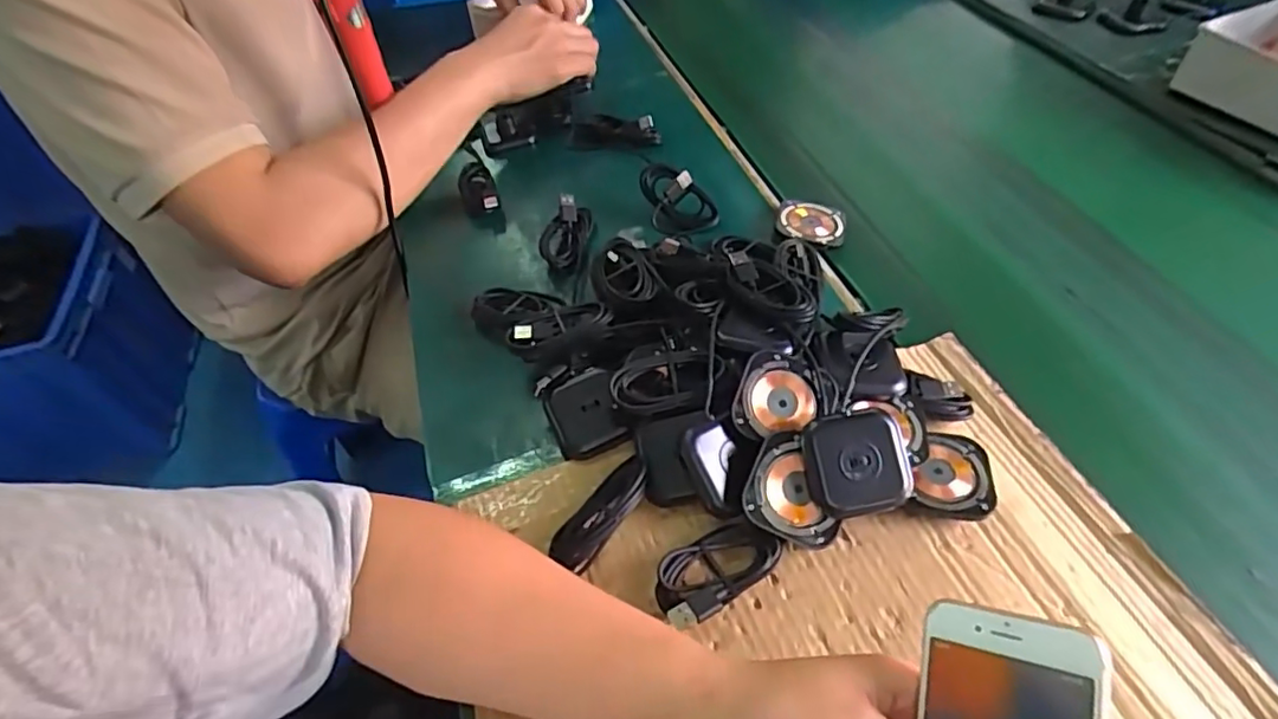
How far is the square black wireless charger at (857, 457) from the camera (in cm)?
38.4
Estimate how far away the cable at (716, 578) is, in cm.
37.9
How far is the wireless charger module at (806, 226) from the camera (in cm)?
57.4
